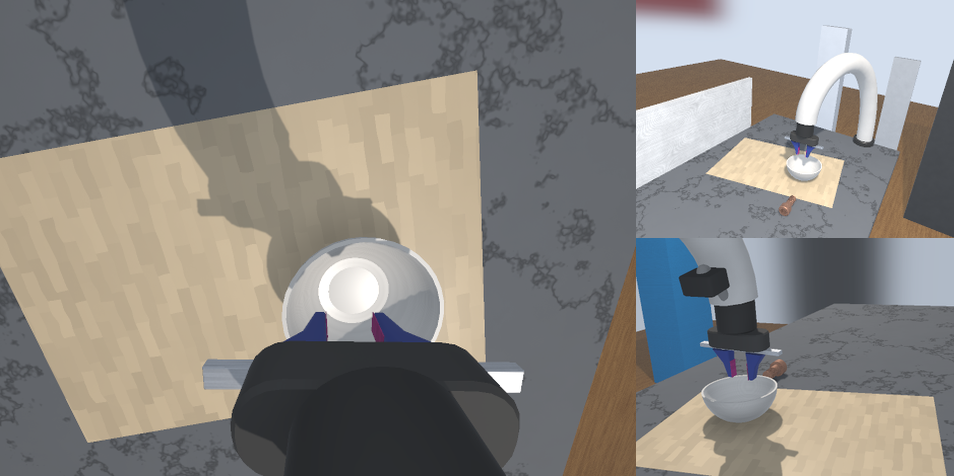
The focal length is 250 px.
**How far into the scene is pixel [204, 422], counting from the camera?
a. 0.248 m
b. 0.435 m**
a.

**How far into the scene is the bowl at [365, 291], counting from the camera?
a. 0.217 m
b. 0.043 m
c. 0.073 m
d. 0.126 m**
a.

**How far into the scene is pixel [222, 342], counting from the camera?
a. 0.229 m
b. 0.405 m
c. 0.716 m**
a.

**How far into the scene is pixel [136, 304], counting from the camera?
a. 0.393 m
b. 0.218 m
c. 0.708 m
d. 1.276 m**
b.

**How far into the scene is pixel [31, 452], counting from the camera?
a. 0.121 m
b. 0.521 m
c. 1.083 m
d. 0.251 m**
d.

**How far into the scene is pixel [388, 143], counting from the camera?
a. 0.321 m
b. 0.194 m
c. 0.530 m**
b.

